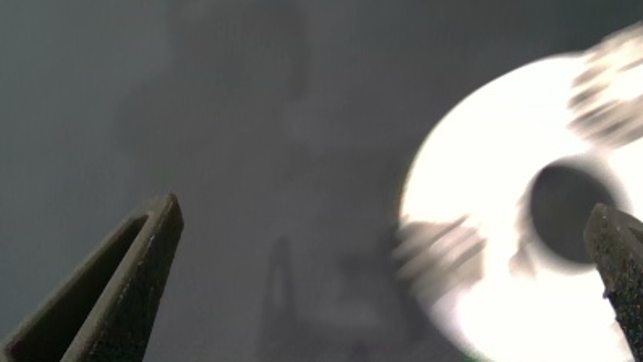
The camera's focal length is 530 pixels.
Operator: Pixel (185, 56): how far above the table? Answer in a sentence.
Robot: It's 0.0 cm up.
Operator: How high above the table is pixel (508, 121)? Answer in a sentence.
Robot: Its height is 1.6 cm.
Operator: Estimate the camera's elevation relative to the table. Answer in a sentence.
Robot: It's 24.2 cm up.
